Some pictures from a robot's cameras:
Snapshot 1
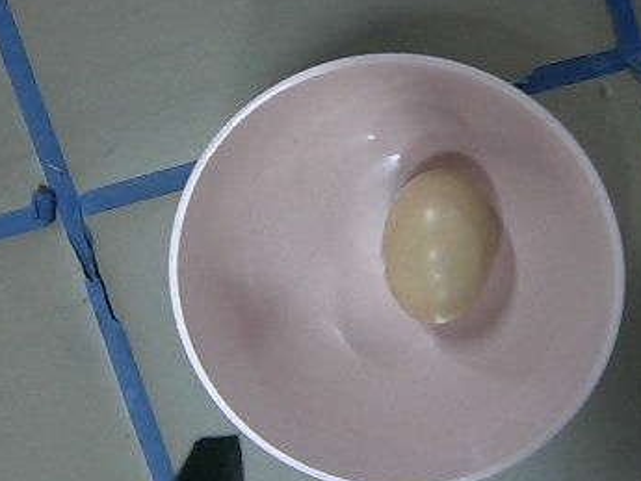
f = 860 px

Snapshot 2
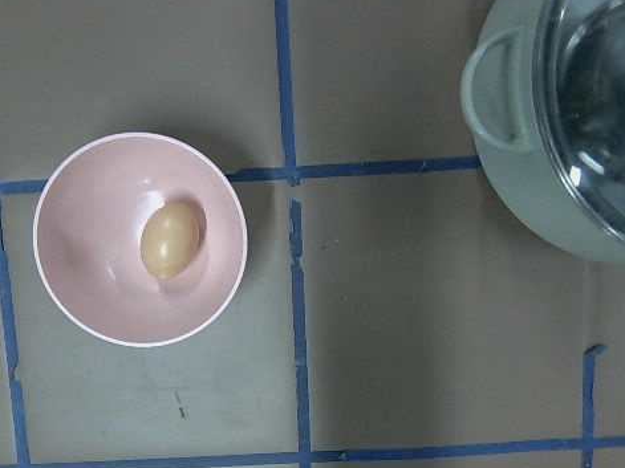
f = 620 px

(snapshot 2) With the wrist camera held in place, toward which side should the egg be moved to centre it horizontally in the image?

right

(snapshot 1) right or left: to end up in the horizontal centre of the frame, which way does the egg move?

left

